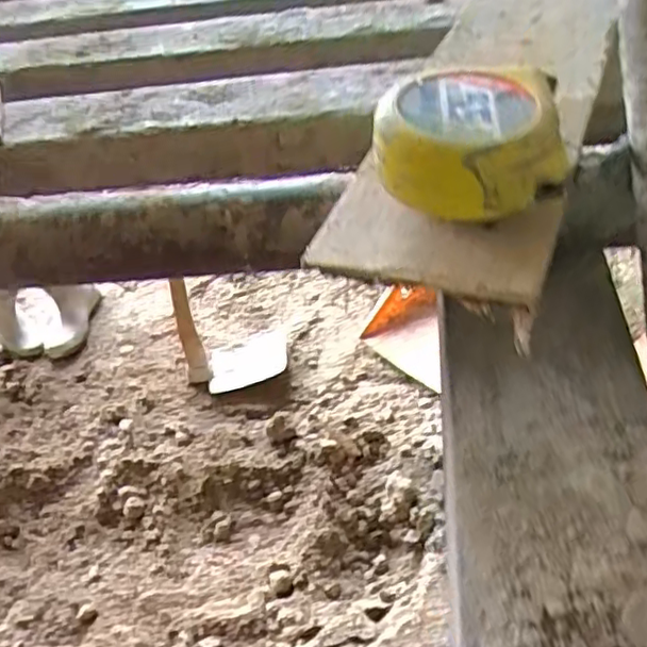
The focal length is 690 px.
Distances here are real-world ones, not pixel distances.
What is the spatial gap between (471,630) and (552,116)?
0.555 ft

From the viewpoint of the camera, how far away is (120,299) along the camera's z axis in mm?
1893

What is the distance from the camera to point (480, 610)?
19.8 centimetres

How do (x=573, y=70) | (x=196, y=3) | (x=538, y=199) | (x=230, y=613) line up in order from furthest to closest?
(x=230, y=613) > (x=196, y=3) > (x=573, y=70) > (x=538, y=199)

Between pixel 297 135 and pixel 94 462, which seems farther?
pixel 94 462

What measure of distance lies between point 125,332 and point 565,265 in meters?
1.678

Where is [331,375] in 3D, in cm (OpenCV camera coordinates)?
(2.0, 12.7, 168.3)

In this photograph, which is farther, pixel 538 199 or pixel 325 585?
pixel 325 585

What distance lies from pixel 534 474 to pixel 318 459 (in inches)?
48.71

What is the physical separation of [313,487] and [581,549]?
4.081 feet

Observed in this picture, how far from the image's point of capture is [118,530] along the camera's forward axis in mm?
1428

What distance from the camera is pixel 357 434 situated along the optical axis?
1.464 metres

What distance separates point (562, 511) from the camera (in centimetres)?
21.7

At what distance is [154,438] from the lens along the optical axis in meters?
1.568

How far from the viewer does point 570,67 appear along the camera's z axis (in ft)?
1.071

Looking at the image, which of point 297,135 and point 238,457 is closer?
point 297,135

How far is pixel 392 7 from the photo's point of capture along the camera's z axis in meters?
0.438

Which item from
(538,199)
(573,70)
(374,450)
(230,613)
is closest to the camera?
(538,199)

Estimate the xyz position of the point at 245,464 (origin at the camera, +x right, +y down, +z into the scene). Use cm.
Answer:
(-17.0, 30.7, 149.4)

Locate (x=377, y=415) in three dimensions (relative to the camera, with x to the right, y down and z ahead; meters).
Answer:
(0.122, 0.209, 1.553)

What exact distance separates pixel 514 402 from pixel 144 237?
175mm

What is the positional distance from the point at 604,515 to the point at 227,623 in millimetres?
1165

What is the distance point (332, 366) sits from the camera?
1.705m
